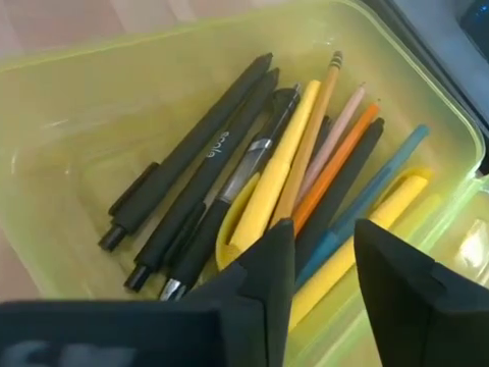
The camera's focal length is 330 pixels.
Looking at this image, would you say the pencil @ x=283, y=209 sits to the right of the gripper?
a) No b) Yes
a) No
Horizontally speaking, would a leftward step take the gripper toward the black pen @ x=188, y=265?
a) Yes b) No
a) Yes
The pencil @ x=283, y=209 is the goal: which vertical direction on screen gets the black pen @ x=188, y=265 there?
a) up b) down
a) up
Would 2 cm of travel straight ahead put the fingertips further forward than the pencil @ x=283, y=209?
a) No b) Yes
a) No
